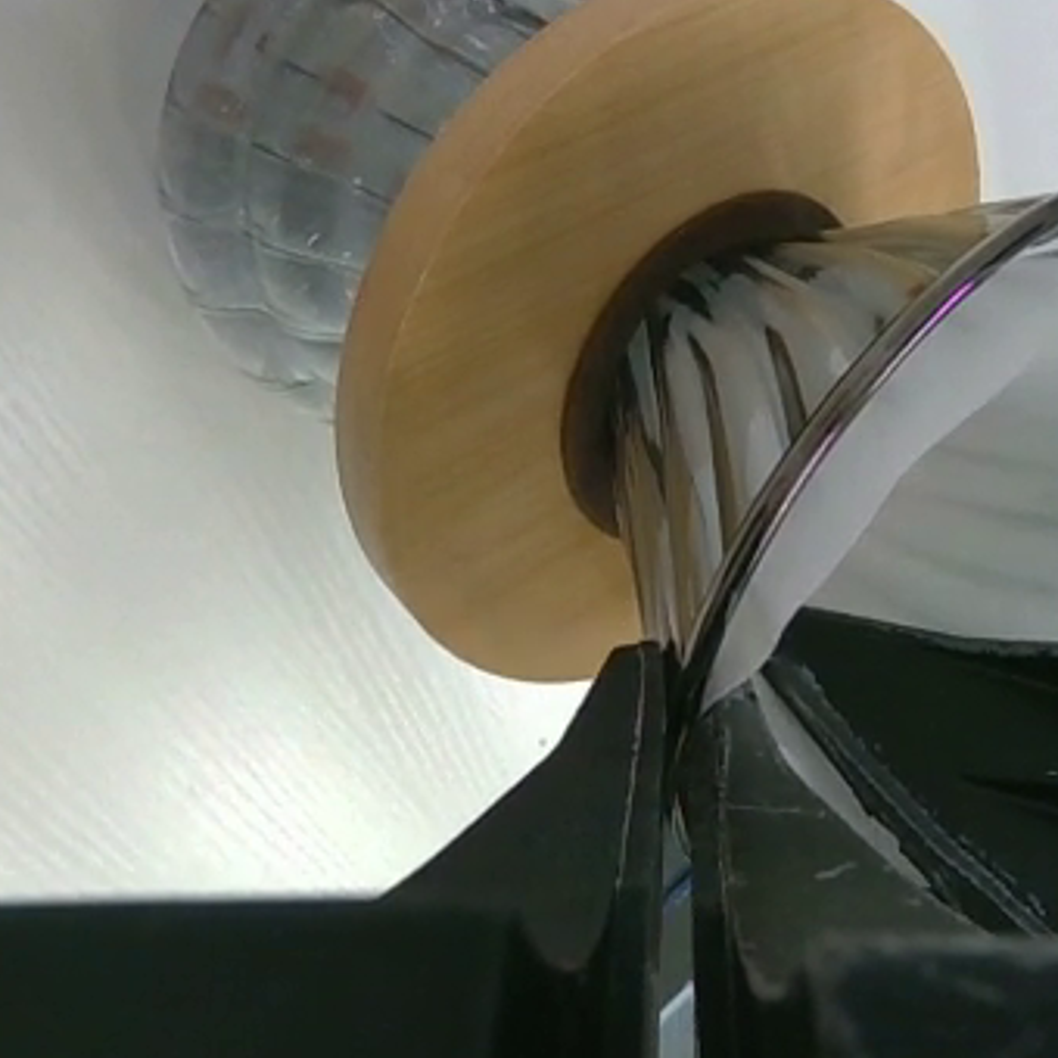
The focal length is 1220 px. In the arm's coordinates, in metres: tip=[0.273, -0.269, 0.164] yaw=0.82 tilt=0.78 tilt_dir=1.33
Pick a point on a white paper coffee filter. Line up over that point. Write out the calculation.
White paper coffee filter: pixel (1056, 449)
Where the gripper would land: (527, 580)
Error right in the picture: about 0.063 m
Error up in the picture: about 0.014 m
Picture right, in the arm's axes = (cos(yaw), sin(yaw)) = (cos(0.82), sin(0.82)) = (0.682, 0.731)
Picture up, in the arm's axes = (-sin(yaw), cos(yaw)) = (-0.731, 0.682)
Move = error right * picture right + error up * picture up = 0.063 * (0.682, 0.731) + 0.014 * (-0.731, 0.682) = (0.033, 0.056) m
Target = tip + move = (0.273, -0.269) + (0.033, 0.056) = (0.306, -0.213) m
Length of the move = sqrt(0.033^2 + 0.056^2) = 0.065 m
Lined up already (within 0.02 m)? 0.065 >= 0.02, so no
